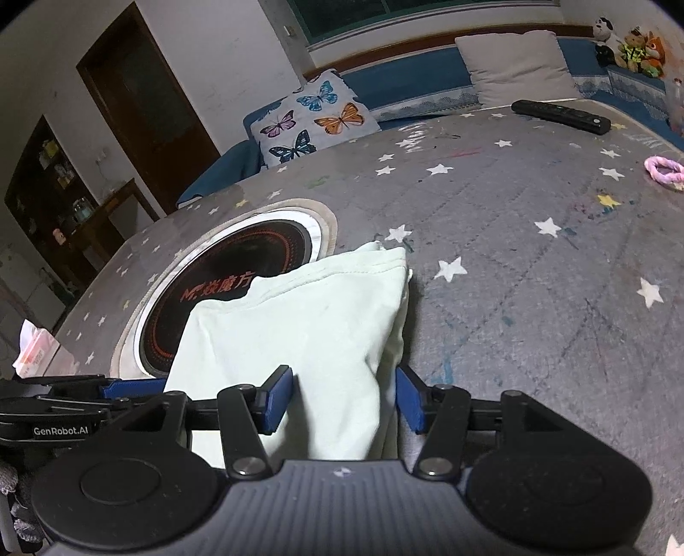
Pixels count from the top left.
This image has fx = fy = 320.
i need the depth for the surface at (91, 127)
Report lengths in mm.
That's 1861 millimetres.

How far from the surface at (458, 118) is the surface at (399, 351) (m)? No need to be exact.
Looks like 0.44 metres.

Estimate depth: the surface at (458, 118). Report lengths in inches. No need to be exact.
The camera is 17 inches from the surface at (458, 118).

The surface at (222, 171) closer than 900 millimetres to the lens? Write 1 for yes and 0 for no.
0

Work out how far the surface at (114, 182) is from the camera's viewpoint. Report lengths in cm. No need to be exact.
It's 229 centimetres away.

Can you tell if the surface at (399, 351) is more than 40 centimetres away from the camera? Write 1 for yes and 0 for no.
0

